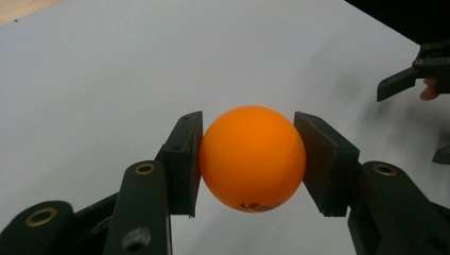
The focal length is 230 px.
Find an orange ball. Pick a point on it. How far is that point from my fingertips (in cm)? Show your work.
Where the fingertips would meet: at (245, 131), depth ≈ 11.2 cm
Orange ball: at (252, 156), depth ≈ 7.9 cm
Ahead = object depth - fingertip depth = 7.9 - 11.2 = -3.3 cm
Right of the fingertips ≈ -0.1 cm
Down from the fingertips ≈ 0.8 cm
Total distance = sqrt(ahead^2 + right^2 + down^2) = sqrt((-3.3)^2 + (-0.1)^2 + 0.8^2) = 3.4 cm
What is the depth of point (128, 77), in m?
0.233
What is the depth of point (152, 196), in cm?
6.1
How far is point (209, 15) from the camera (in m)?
0.302
